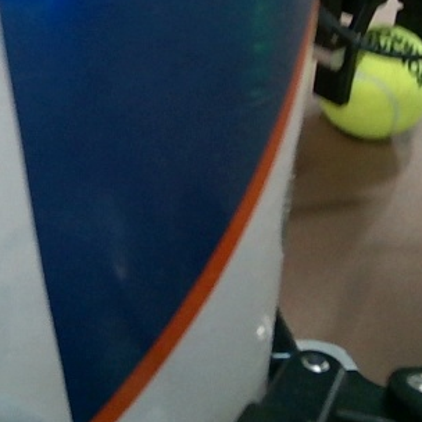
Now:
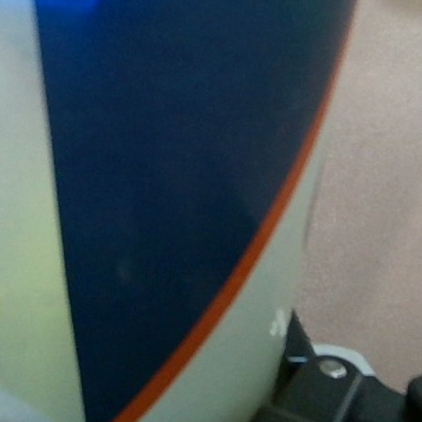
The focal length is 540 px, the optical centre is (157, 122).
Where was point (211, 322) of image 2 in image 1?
moved
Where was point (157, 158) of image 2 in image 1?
moved
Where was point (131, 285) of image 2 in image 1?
moved
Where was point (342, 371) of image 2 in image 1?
on the gripper
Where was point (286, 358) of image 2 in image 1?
on the gripper
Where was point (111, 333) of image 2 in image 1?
moved
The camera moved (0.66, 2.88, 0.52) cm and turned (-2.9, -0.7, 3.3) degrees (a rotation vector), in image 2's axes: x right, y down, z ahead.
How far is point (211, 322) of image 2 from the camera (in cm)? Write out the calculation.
In image 1: it moved, so can't triangulate
Depth by eye ≈ 8.0 cm
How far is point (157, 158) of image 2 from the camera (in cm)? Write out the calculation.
In image 1: it moved, so can't triangulate
Depth by eye ≈ 6.2 cm
